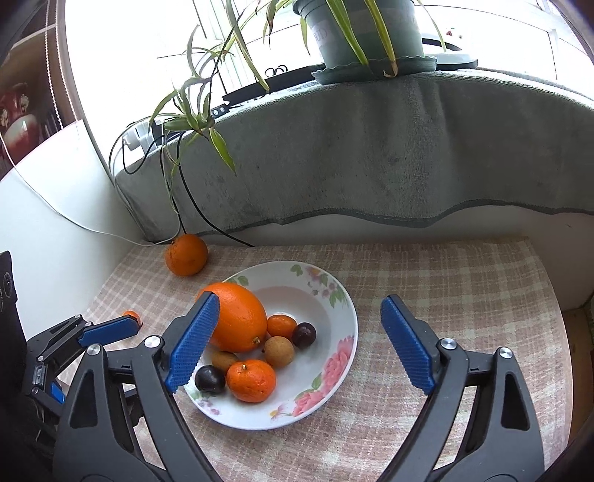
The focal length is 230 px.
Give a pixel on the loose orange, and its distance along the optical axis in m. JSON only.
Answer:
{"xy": [186, 255], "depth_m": 0.315}

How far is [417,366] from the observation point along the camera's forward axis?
6.6cm

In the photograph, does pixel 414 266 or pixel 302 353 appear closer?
pixel 302 353

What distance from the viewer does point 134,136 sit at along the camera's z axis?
336 millimetres

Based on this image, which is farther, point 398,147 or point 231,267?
point 231,267

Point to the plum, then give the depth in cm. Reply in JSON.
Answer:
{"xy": [210, 378], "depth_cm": 15.4}

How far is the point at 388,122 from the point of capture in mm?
183

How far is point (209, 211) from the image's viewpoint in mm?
369

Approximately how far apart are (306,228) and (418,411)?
26.0 cm

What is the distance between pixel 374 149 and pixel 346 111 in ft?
0.151

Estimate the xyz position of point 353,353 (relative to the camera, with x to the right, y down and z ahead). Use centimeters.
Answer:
(4.1, 8.8, 14.9)

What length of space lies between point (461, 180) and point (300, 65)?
37.67 inches

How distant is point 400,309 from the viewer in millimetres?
93

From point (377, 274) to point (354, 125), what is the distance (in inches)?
6.29

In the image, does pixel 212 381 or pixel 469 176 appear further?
pixel 469 176

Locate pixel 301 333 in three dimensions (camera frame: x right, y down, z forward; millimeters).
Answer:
(3, 87, 187)

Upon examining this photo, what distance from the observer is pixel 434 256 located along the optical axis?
9.14 inches

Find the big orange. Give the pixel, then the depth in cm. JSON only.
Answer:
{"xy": [241, 322], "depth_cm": 17.9}

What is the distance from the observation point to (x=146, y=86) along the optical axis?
1.548 feet

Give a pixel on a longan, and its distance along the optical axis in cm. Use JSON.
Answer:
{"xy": [279, 352], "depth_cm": 17.3}

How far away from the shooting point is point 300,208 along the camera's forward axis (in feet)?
0.998
